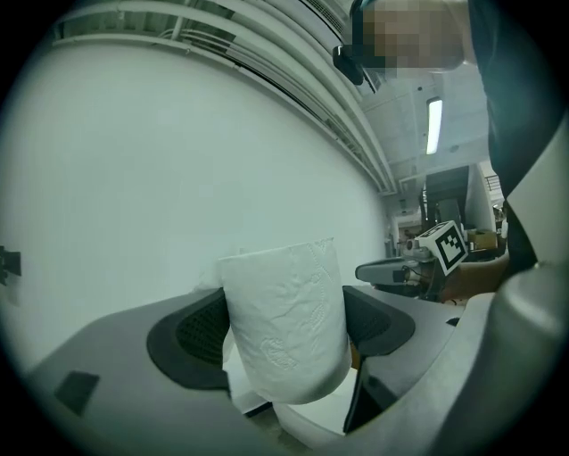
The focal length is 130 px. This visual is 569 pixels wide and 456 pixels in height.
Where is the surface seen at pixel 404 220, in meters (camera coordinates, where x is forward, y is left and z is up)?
(3.948, -4.385, 0.252)

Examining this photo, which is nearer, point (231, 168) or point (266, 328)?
point (266, 328)

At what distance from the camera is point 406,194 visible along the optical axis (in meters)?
3.065

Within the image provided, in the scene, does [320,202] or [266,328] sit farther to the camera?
[320,202]

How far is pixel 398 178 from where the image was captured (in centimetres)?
245.2

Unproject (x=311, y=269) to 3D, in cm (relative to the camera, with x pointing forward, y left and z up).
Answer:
(6.7, -1.4, -2.2)

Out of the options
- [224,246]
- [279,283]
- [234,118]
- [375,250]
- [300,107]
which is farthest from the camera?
[375,250]

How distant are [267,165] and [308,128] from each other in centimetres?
91.5

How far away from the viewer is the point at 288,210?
877 millimetres

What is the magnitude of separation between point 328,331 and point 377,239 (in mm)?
2860

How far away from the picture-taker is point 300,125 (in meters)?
1.193

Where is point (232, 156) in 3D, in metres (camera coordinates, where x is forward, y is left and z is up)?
(0.670, 0.291, 0.398)

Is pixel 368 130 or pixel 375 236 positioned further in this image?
pixel 375 236

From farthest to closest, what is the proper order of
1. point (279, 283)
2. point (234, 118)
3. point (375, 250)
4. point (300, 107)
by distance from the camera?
point (375, 250) > point (300, 107) > point (234, 118) > point (279, 283)

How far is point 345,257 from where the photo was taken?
1293mm

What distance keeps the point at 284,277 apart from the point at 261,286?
1.2 cm

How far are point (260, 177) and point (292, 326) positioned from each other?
812 mm

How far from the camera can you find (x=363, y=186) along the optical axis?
6.930 feet

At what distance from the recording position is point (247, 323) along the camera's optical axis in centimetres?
6.5

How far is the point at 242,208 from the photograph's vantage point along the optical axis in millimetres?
665

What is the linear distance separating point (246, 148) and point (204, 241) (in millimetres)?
597

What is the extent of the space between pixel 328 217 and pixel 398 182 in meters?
2.932

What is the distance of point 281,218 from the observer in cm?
82.4
